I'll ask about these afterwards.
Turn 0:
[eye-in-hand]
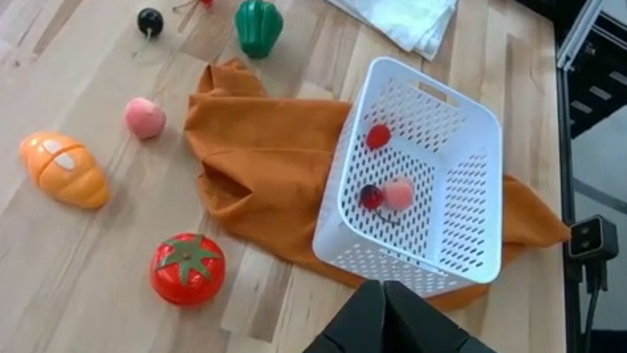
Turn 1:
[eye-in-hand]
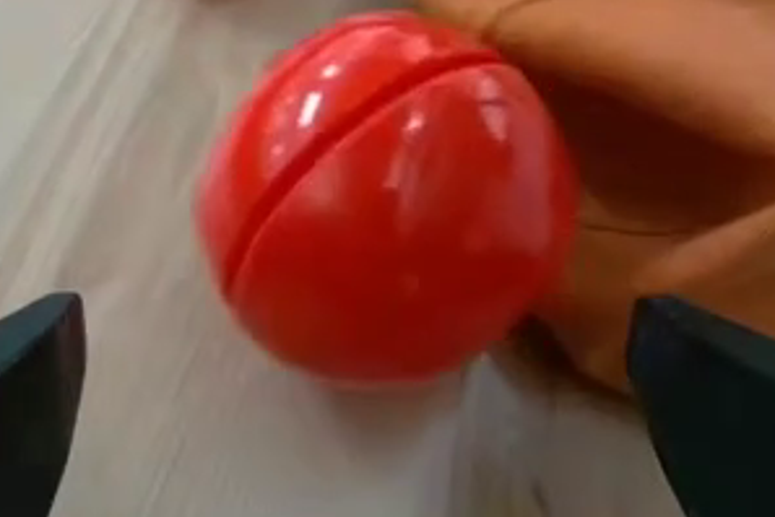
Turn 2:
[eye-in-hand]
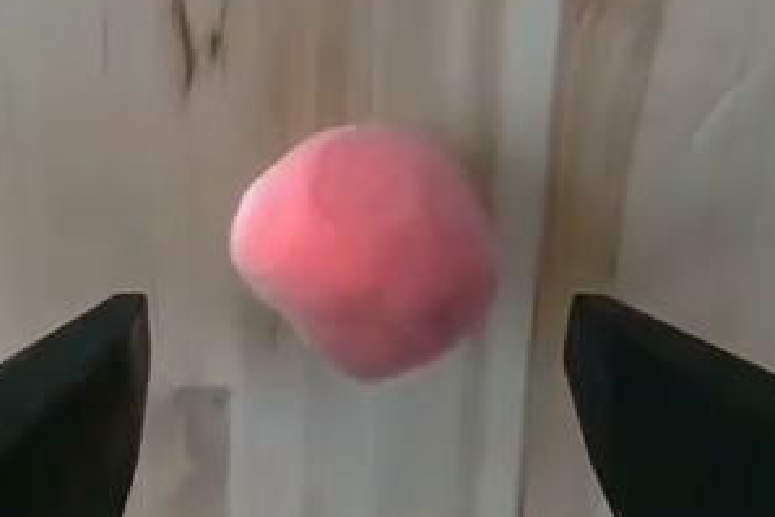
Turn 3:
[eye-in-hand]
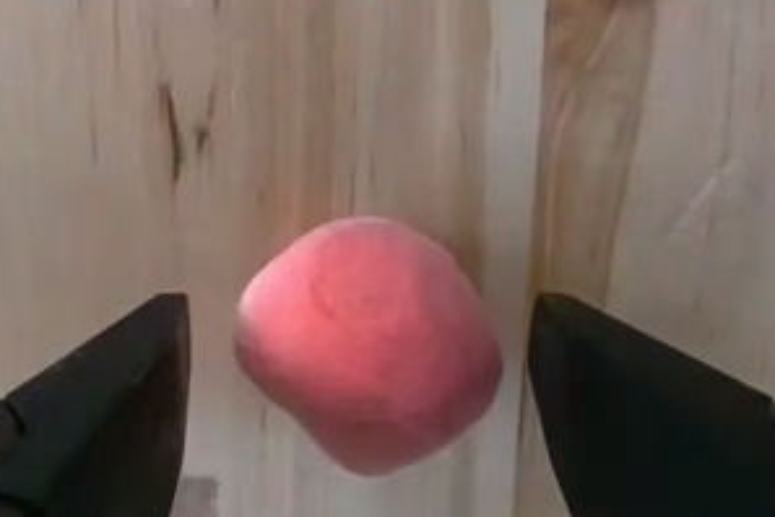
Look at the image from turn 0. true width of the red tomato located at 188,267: 2.0 in
